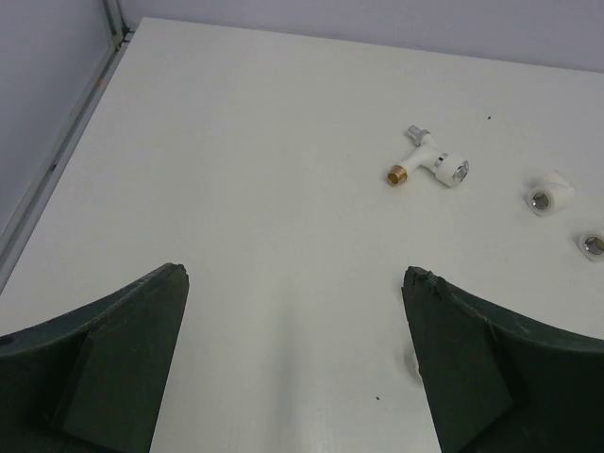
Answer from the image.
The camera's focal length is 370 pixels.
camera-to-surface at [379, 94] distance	22.7 inches
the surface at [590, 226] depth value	18.6 inches
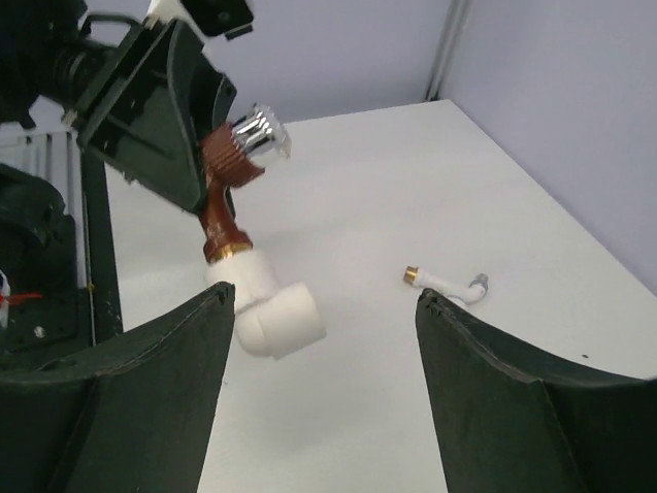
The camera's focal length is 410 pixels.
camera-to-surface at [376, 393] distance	17.6 inches
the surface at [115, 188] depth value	24.2 inches
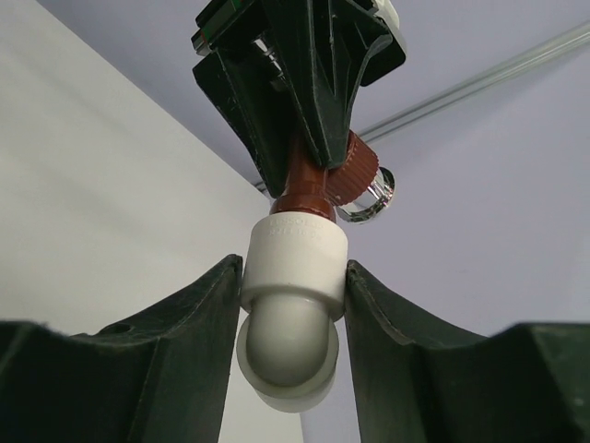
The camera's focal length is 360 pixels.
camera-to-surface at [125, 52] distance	25.1 inches
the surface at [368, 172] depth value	7.0 inches
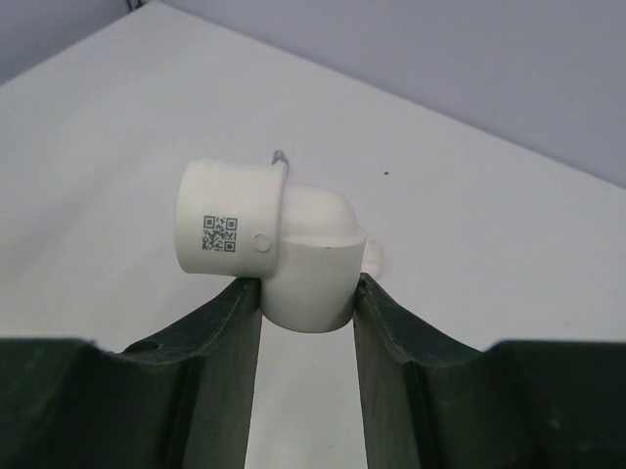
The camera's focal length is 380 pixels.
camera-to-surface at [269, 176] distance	4.6 inches
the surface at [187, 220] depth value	4.3 inches
